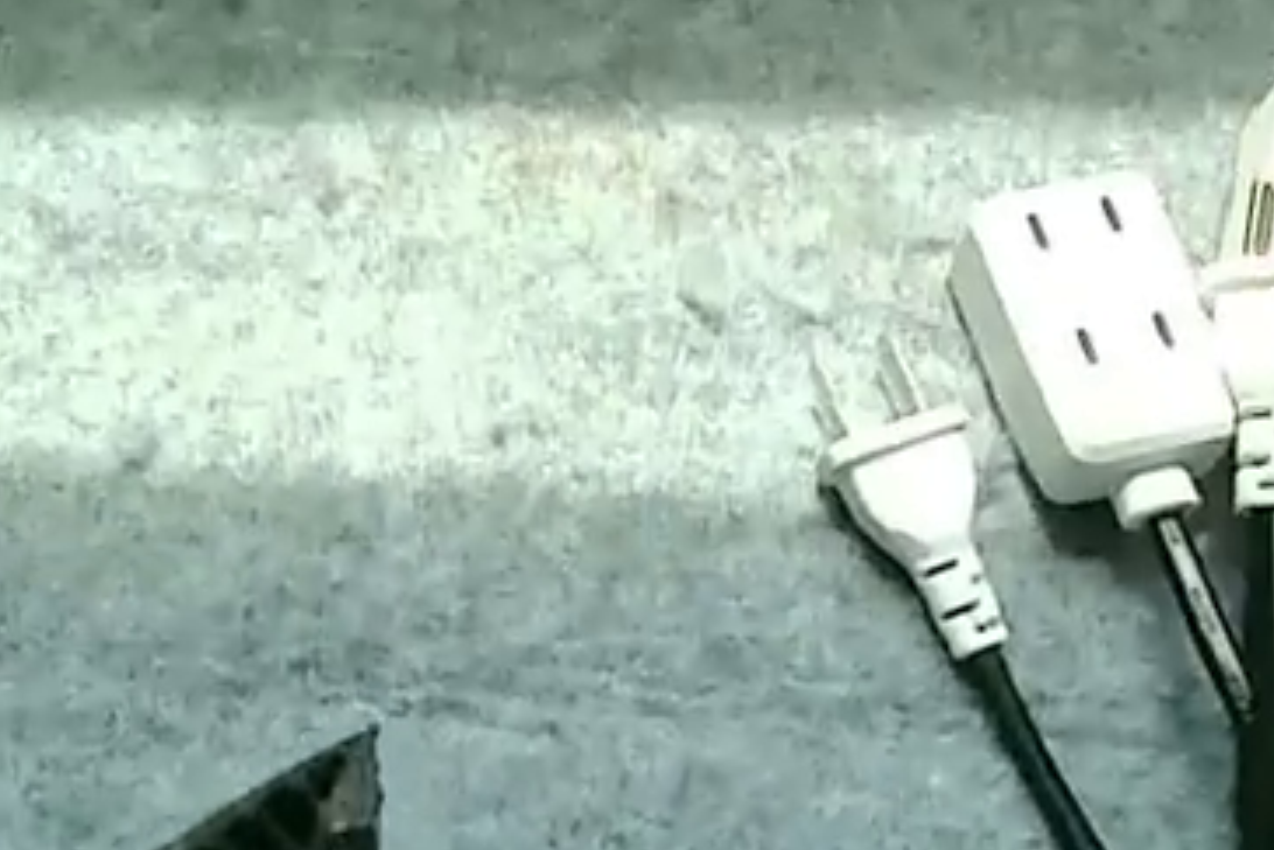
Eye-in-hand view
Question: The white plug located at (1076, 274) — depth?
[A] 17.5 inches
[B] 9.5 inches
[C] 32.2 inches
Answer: B

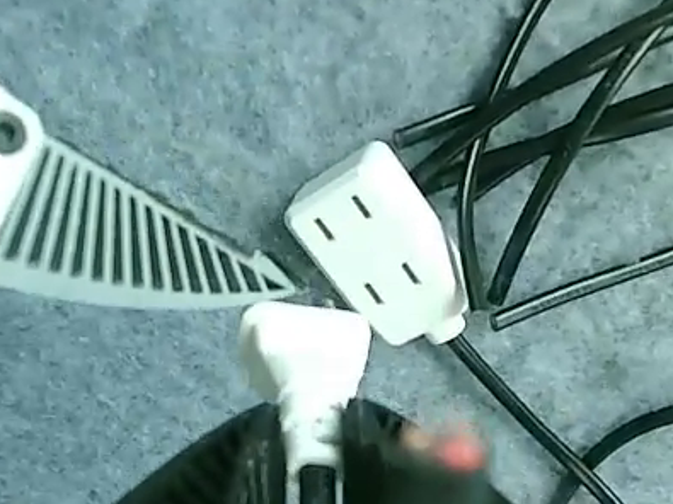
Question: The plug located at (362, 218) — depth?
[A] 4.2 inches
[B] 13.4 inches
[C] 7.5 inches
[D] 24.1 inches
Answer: C

